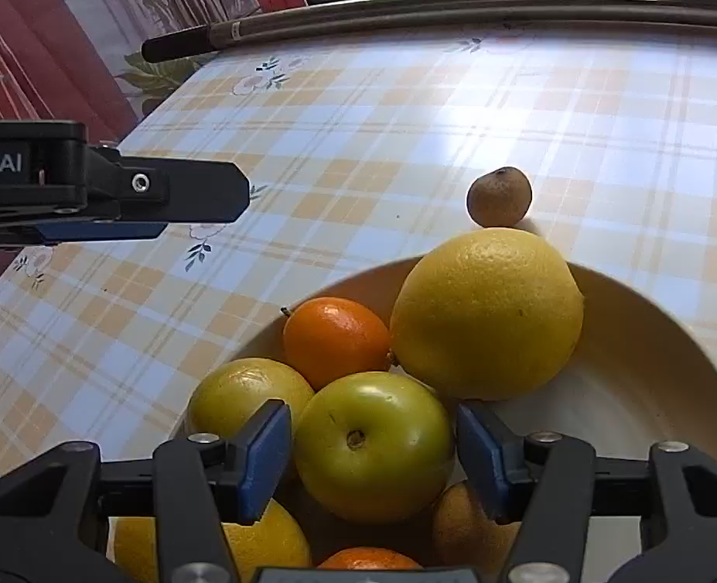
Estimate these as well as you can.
**How far off is the green fruit at column 373, row 444 from point column 597, row 427 (centimeters)? Reply in plain English.**
It comes to 8.2 centimetres.

**Please determine how far apart point column 570, row 563 and point column 427, row 177 are. Measure in centimeters. Reply in plain English.**
About 24.5 centimetres, straight-line.

**Point column 192, row 201 from point column 711, row 467, distance (centimeters)? Reply in plain English.**
Approximately 14.2 centimetres.

**depth of point column 597, row 427
Measure in centimeters. Reply in plain English.**
The camera is 16.8 centimetres from point column 597, row 427.

**How far away does the green fruit at column 373, row 444 sit from the point where this was shot (centimeters)? Reply in plain English.**
Close to 13.0 centimetres.

**Estimate the real-world distance between point column 695, row 219 and point column 126, row 356. Measure in centimeters. Reply in plain English.**
Just about 27.6 centimetres.

